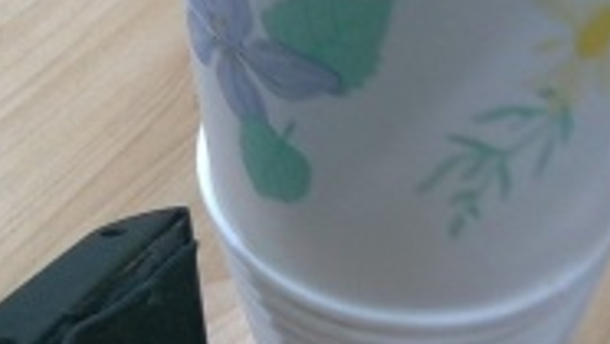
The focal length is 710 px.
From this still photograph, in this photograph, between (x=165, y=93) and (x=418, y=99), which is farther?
(x=165, y=93)

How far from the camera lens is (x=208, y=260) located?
228mm

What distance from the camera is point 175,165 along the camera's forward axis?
0.25 m

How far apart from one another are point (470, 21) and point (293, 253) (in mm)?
45

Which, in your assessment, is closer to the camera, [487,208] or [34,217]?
[487,208]

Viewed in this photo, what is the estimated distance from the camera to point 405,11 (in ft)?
0.23

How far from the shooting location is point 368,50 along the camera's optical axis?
0.07m

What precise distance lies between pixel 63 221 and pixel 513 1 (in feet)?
0.66

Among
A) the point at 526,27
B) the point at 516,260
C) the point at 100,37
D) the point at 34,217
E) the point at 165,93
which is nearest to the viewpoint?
the point at 526,27

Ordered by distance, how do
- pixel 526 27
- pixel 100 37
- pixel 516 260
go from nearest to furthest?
1. pixel 526 27
2. pixel 516 260
3. pixel 100 37

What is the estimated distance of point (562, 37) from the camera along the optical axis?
2.83 inches

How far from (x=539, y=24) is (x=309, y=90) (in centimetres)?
2.6

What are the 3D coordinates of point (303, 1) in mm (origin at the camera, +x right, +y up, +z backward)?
(0, 17, -74)

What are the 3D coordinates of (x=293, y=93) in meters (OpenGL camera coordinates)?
(-0.001, 0.009, -0.083)

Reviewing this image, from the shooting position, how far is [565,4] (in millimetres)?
69

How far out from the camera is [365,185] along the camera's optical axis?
0.284 feet

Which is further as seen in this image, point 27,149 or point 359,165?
point 27,149

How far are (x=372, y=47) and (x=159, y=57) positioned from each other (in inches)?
8.84

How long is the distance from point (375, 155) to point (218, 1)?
0.92 inches

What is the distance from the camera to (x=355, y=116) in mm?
80

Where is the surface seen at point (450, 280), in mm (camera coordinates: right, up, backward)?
(20, -15, -95)

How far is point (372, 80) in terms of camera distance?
7.7 centimetres
